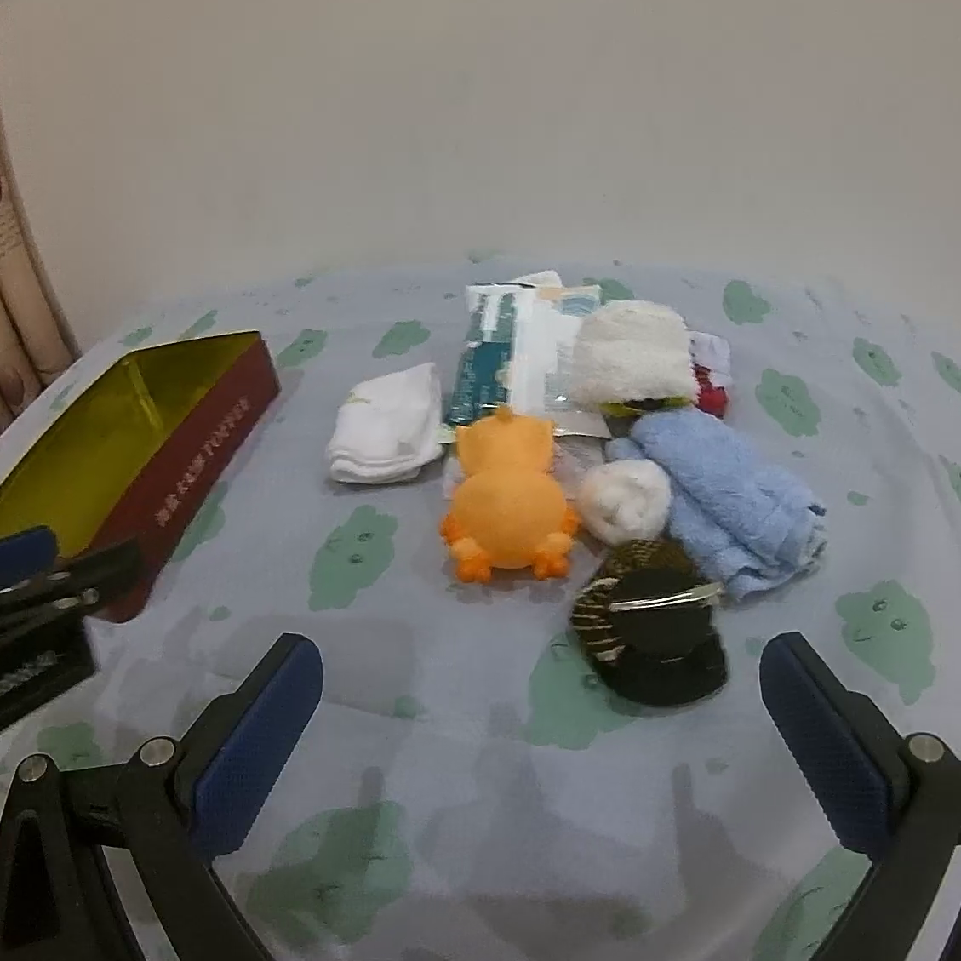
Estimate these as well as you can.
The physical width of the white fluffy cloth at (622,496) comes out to 4.1 centimeters.
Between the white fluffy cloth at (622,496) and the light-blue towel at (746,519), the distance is 5.4 centimeters.
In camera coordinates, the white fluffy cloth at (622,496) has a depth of 22.3 centimeters.
